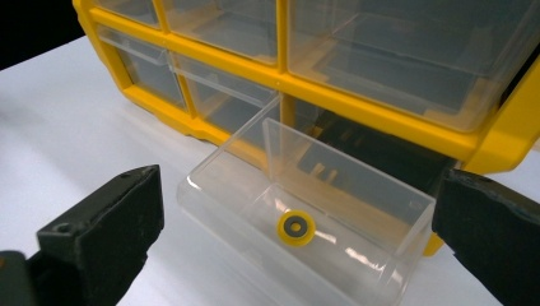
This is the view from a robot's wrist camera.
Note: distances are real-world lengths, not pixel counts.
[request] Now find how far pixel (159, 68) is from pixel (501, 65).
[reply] 0.282 m
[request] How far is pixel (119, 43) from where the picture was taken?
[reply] 0.286 m
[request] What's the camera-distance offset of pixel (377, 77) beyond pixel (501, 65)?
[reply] 0.036 m
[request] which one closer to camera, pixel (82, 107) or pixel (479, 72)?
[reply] Pixel (479, 72)
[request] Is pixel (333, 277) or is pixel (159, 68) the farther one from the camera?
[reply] Pixel (159, 68)
